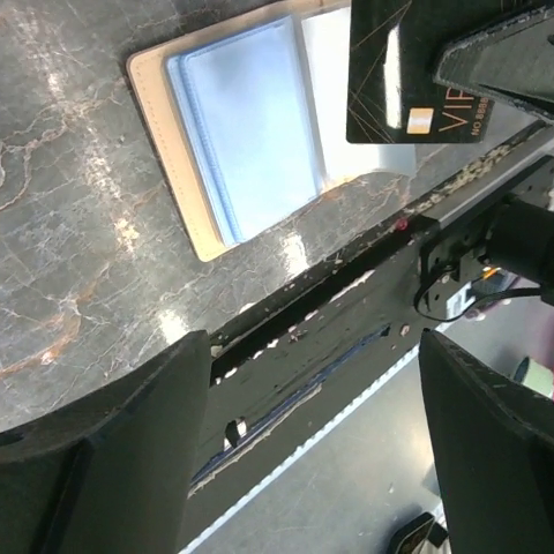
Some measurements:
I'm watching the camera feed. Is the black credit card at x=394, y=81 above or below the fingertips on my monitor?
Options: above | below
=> above
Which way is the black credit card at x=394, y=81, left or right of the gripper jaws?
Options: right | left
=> right
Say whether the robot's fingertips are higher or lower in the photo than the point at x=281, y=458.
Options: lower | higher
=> higher
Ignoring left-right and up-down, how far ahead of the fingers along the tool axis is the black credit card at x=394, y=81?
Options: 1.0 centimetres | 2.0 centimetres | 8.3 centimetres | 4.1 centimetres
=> 8.3 centimetres
